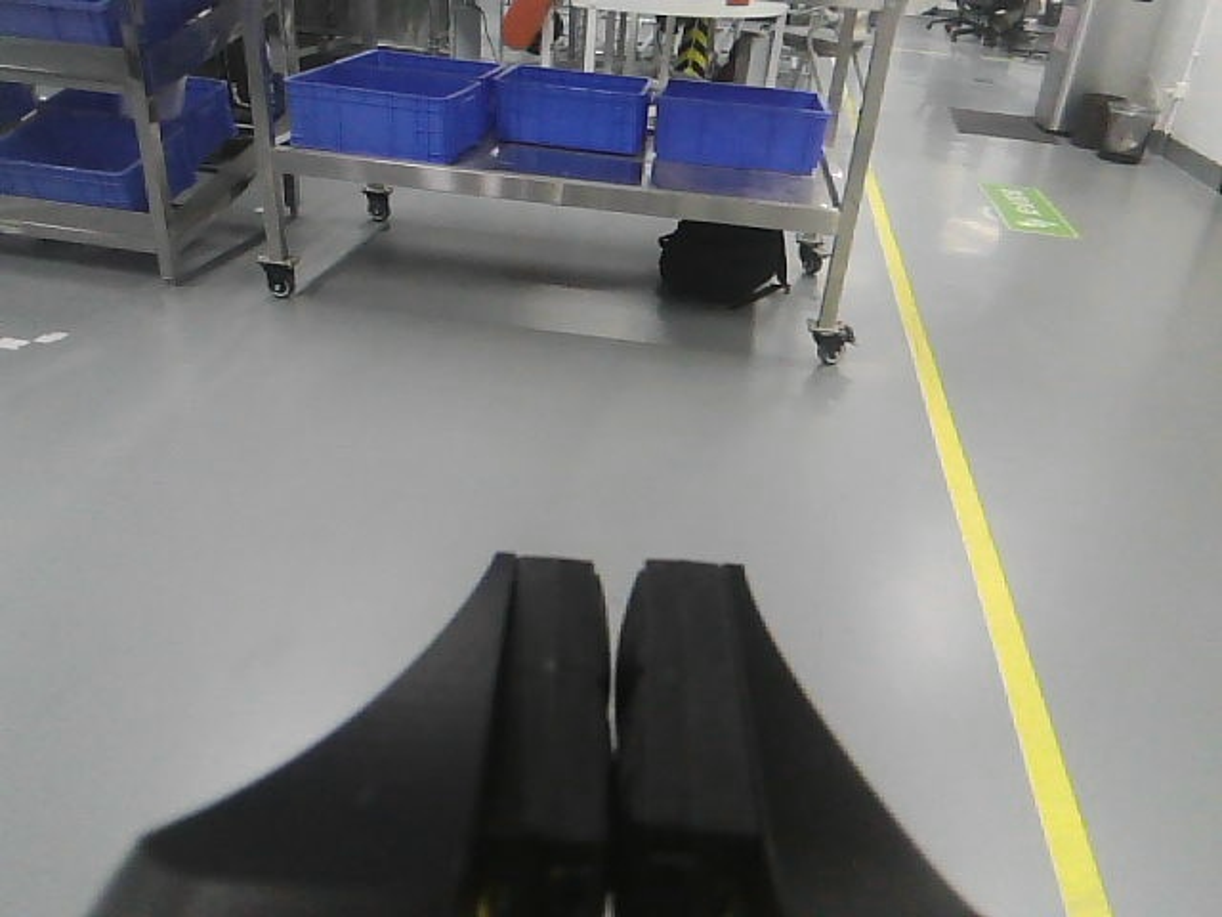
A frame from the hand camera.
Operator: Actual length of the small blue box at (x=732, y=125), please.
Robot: roughly 42.7 cm
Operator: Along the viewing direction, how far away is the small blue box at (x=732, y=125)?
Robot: roughly 245.7 cm
